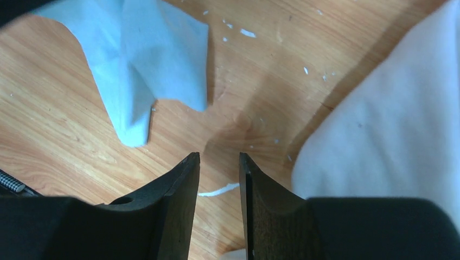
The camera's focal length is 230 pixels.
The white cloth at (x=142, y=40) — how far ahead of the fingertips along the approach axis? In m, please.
Roughly 0.036 metres ahead of the tips.
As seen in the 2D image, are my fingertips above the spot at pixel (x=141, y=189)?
Yes.
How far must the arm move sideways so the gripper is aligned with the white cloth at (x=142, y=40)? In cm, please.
That's 4.0 centimetres left.
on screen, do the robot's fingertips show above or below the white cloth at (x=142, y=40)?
In the picture, the robot's fingertips are below the white cloth at (x=142, y=40).
